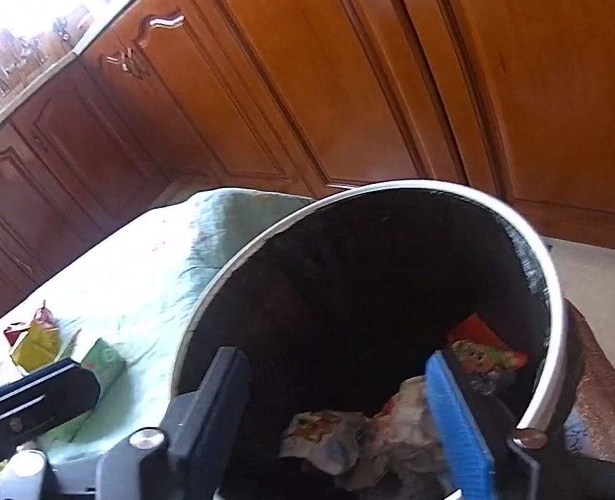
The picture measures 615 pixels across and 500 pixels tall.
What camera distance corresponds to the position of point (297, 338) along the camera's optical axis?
281 mm

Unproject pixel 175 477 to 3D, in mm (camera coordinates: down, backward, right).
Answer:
(44, -71, -26)

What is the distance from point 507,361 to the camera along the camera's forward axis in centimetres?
23.4

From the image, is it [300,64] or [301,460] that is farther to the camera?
[300,64]

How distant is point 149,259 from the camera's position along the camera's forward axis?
37.8 cm

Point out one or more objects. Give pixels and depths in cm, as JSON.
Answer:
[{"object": "wrappers", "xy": [378, 439], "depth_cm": 24.0}]

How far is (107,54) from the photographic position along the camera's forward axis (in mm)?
1181

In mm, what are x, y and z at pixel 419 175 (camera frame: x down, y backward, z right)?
(-146, -794, 217)

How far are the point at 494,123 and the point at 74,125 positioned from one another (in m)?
1.44

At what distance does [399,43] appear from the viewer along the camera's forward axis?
57.9 cm

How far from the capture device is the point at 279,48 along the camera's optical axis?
2.436ft

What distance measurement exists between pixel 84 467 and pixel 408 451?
205mm

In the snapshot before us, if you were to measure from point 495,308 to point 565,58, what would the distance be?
413 mm

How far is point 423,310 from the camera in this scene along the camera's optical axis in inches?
11.01

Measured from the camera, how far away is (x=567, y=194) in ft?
1.94

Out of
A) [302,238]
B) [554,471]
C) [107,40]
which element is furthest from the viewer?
[107,40]

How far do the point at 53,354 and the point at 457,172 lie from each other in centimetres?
67.9

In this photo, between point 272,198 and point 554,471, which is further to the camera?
point 272,198
